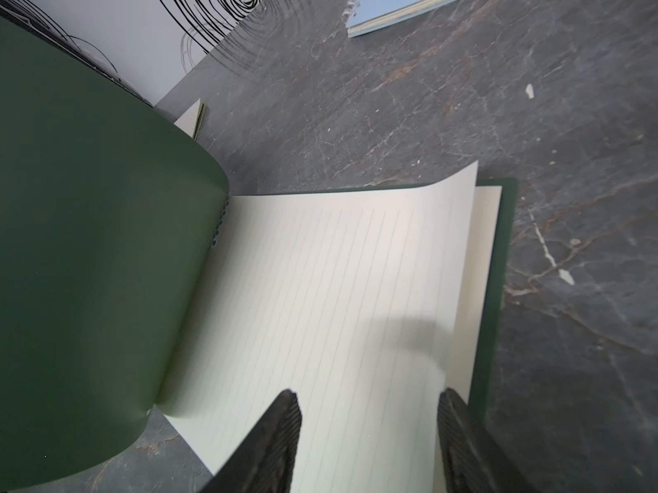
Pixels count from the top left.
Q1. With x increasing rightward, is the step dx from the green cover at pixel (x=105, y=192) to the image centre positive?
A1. yes

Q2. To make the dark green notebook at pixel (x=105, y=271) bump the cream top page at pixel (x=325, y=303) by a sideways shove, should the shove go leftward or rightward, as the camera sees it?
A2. rightward

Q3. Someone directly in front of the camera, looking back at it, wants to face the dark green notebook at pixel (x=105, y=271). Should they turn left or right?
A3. right

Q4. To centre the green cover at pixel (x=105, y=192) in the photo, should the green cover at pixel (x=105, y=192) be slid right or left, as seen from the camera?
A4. right

